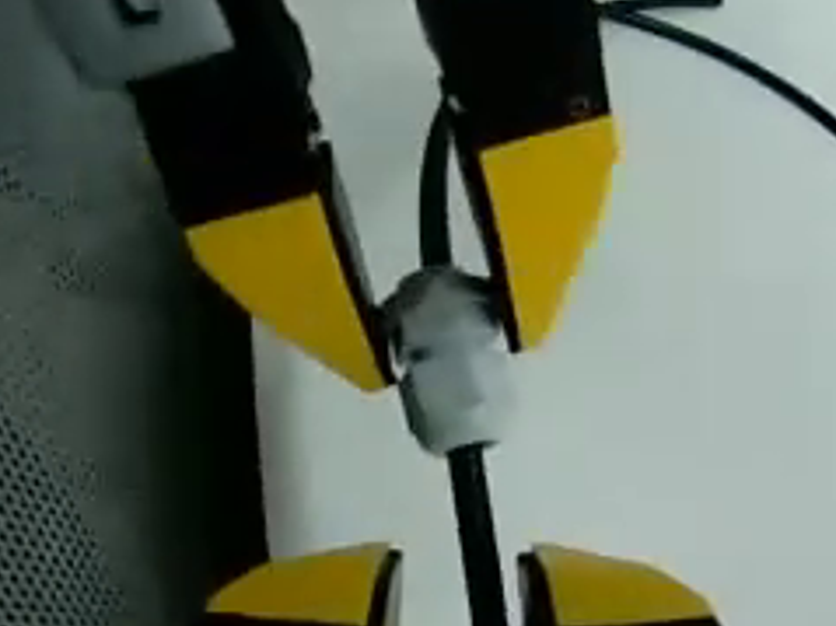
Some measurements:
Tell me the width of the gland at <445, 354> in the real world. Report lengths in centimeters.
About 1.9 centimeters.

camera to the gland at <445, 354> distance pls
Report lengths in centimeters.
Roughly 12.4 centimeters.

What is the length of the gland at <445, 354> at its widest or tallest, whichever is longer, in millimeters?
Estimated 32 millimeters.

